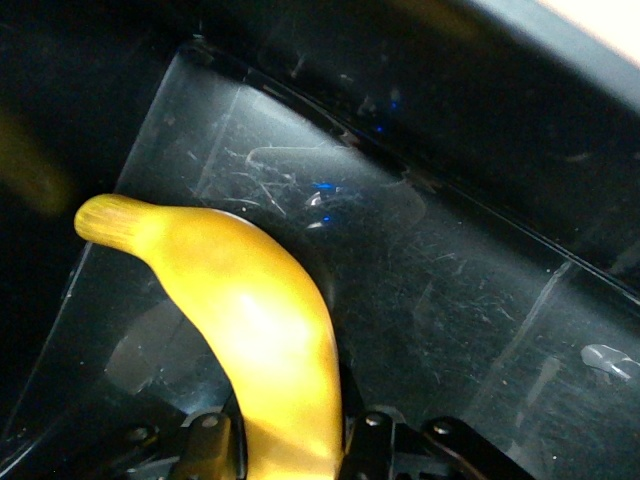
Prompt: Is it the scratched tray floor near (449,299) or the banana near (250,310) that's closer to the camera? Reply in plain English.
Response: Of the scratched tray floor near (449,299) and the banana near (250,310), the shallower in depth is the banana.

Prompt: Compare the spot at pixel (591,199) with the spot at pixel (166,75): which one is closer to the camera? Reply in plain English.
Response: Comparing how far the spot at pixel (591,199) and the spot at pixel (166,75) are from the camera, the nearer is the spot at pixel (591,199).

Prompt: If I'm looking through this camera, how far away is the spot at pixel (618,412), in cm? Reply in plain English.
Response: The range from the camera to the spot at pixel (618,412) is 15.4 centimeters.

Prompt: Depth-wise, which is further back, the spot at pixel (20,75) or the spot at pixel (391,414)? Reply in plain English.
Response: Of the spot at pixel (20,75) and the spot at pixel (391,414), the more distant from the viewpoint is the spot at pixel (391,414).

